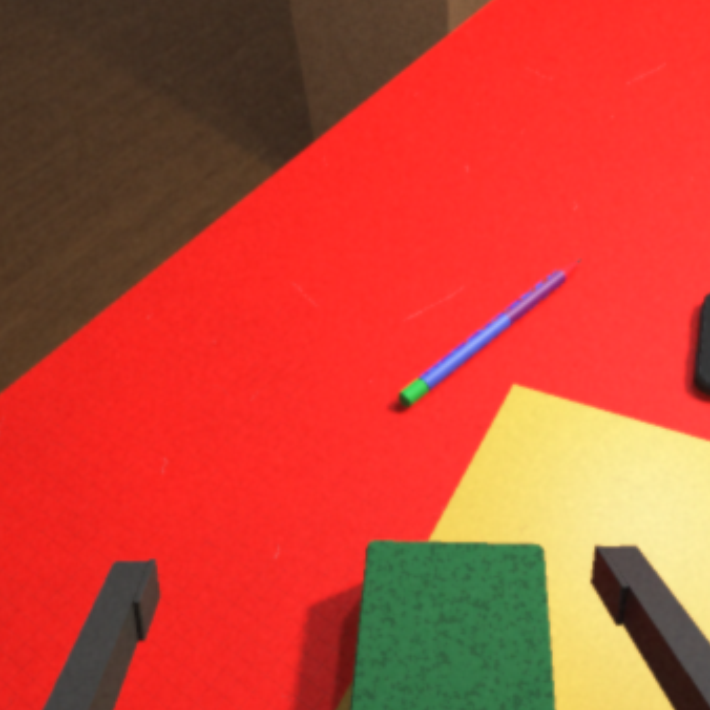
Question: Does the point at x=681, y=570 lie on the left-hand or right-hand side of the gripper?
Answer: The answer is right.

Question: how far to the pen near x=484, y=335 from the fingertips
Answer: About 24.9 centimetres.

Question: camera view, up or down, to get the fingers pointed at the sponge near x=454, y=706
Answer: Down in the wrist-cam view.

